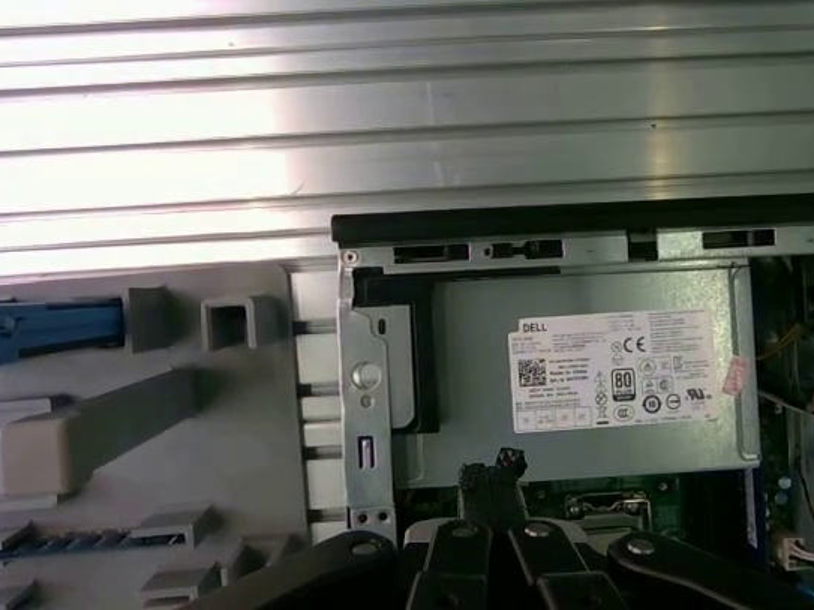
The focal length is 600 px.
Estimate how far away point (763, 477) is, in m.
0.350
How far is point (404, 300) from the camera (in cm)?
20.9
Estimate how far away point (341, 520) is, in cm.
37.1
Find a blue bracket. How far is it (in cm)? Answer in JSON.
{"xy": [11, 331], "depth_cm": 24.7}
